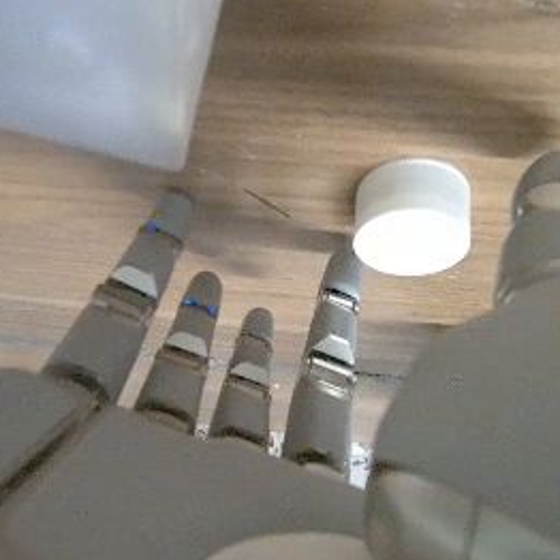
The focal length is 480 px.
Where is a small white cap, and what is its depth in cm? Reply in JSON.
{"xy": [411, 242], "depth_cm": 14.9}
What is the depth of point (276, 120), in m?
0.139
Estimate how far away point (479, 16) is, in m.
0.105
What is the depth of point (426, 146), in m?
0.140
